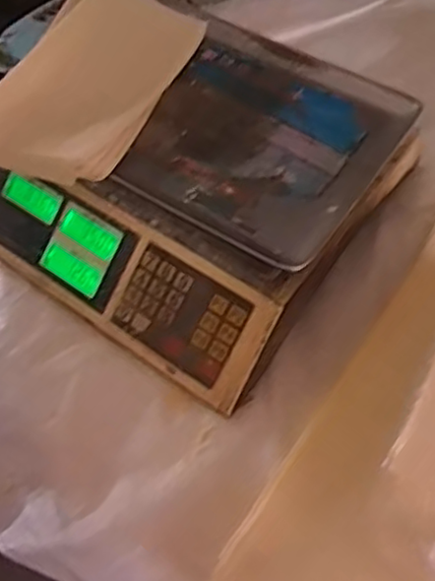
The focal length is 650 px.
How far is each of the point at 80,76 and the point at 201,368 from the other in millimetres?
264

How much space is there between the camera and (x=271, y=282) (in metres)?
0.506

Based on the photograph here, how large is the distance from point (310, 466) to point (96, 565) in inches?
6.25

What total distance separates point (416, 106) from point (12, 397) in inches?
16.72

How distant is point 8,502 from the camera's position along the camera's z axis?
1.724 ft

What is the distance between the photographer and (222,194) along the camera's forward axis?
0.529 m

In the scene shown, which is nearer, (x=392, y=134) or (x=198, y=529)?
(x=198, y=529)

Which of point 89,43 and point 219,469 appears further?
point 89,43

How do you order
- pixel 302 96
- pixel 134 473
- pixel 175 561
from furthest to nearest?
pixel 302 96
pixel 134 473
pixel 175 561

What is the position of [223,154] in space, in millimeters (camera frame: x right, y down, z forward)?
(6, -119, 559)

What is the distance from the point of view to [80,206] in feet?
1.854

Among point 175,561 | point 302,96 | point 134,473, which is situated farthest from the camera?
point 302,96

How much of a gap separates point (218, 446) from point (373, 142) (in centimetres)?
28.4

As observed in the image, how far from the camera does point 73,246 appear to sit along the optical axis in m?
0.569

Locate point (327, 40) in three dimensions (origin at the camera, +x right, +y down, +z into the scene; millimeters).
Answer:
(135, -308, 773)

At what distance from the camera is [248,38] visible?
0.637 meters

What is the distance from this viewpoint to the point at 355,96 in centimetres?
58.8

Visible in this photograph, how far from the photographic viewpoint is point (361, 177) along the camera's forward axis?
1.732ft

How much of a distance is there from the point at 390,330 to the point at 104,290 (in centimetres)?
23.8

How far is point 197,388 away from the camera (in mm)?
524

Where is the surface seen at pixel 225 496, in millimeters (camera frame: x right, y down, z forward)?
(6, 142, 471)

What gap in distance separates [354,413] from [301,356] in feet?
0.240

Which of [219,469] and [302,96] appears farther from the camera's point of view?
[302,96]
